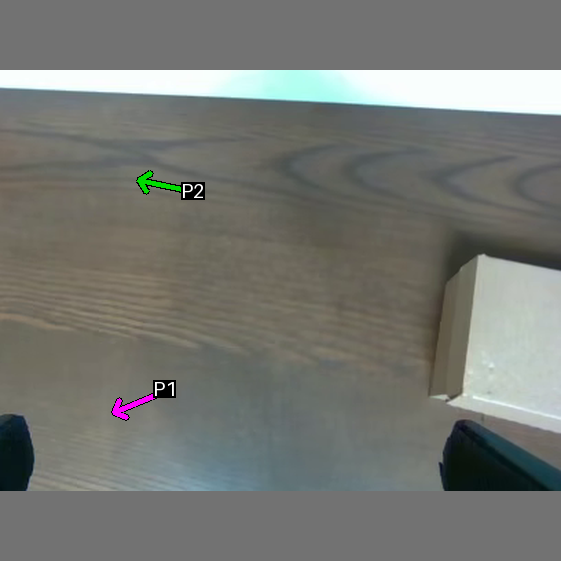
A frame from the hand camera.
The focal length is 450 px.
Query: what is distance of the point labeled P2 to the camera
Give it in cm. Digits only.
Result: 59.5
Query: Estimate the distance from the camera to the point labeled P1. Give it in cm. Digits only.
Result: 50.5
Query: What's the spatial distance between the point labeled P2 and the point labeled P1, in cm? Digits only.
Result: 30.4
